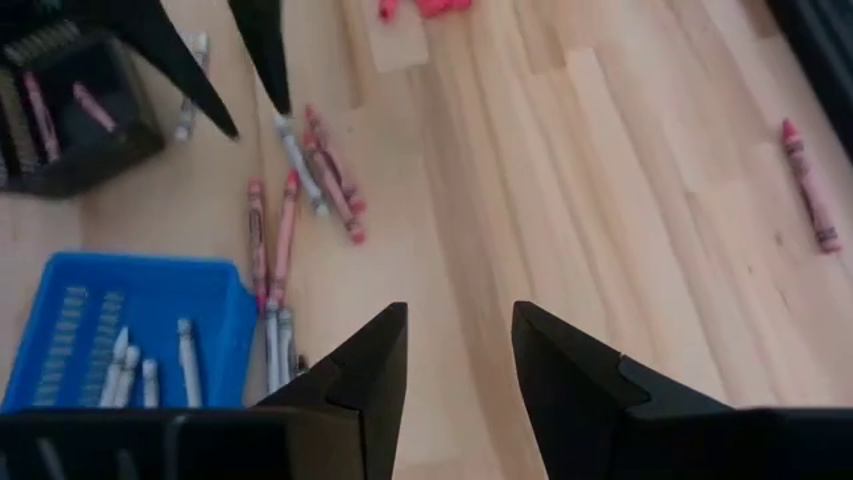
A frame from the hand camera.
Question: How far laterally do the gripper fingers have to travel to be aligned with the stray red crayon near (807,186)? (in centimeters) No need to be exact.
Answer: That's 24 cm right.

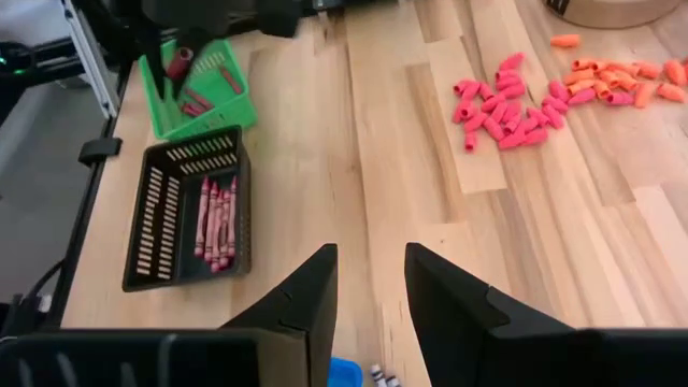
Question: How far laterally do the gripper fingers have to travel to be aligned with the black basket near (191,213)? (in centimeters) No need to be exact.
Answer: That's 17 cm left.

